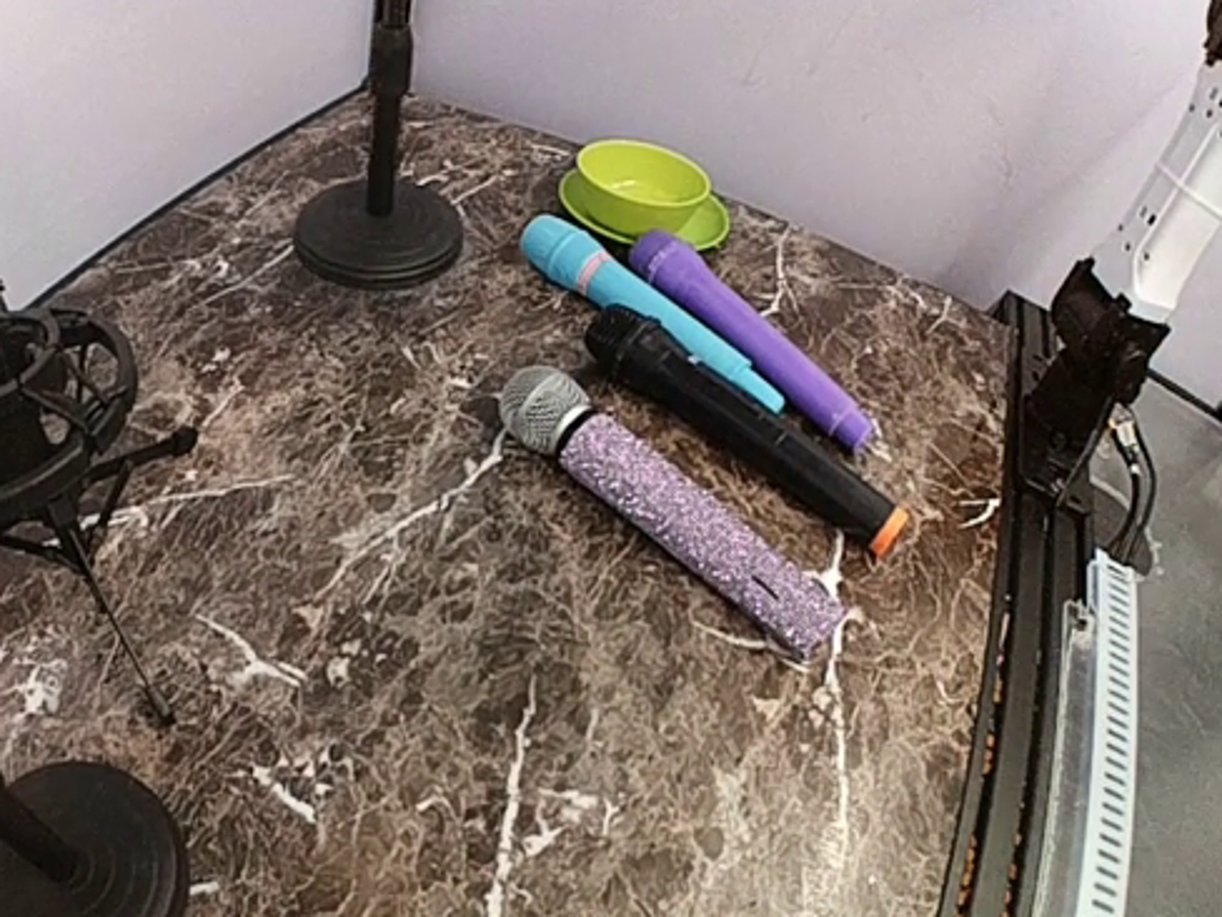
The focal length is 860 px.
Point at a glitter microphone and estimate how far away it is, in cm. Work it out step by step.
Pixel: (549, 414)
Edges: (512, 382), (824, 641)
Span in the image = sqrt((824 - 512)^2 + (641 - 382)^2) = 405 px
Actual span: about 23.0 cm
Distance from the camera = focal length * actual span / span in the image = 860 * 23.0 / 405 = 48.8 cm
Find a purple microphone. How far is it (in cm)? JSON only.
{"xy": [662, 256], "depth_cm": 60.8}
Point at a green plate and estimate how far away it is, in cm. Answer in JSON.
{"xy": [717, 226], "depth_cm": 69.2}
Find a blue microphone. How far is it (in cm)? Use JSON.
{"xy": [562, 251], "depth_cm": 60.4}
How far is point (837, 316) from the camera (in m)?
0.667
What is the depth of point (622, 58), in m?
0.770
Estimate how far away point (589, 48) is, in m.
0.775
